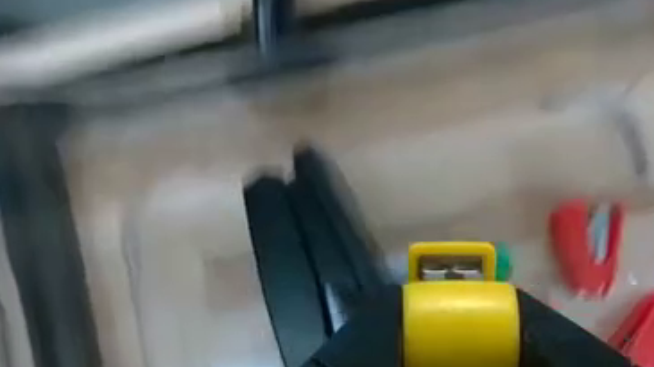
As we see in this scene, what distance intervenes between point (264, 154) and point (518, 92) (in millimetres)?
116

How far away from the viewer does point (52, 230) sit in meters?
0.27

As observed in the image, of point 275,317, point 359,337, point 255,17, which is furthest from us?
point 255,17

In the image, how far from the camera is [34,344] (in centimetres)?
25.8

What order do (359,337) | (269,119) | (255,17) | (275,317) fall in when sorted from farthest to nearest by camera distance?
1. (269,119)
2. (255,17)
3. (275,317)
4. (359,337)

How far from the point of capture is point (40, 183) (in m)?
0.28

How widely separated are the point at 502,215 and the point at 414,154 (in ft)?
0.15

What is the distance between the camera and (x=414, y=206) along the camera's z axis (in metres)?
0.25

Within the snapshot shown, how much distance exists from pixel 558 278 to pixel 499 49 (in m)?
0.10

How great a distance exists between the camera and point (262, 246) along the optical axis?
0.23m

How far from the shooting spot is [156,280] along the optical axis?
26.7 centimetres

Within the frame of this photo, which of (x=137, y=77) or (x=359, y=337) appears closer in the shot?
(x=359, y=337)

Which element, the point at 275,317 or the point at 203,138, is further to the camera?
the point at 203,138

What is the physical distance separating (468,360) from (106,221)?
0.23 metres

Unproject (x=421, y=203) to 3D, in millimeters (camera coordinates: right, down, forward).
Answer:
(42, 9, 250)

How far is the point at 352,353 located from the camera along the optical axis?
0.249ft

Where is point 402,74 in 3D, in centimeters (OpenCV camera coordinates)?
(3.4, -4.8, 25.9)

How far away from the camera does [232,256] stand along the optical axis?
0.26 m

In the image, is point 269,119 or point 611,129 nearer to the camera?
point 611,129

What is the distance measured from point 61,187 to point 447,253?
22.6cm

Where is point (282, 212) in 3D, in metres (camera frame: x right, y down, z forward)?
(-0.016, 0.011, 0.227)

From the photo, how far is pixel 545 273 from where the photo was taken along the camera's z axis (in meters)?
0.24
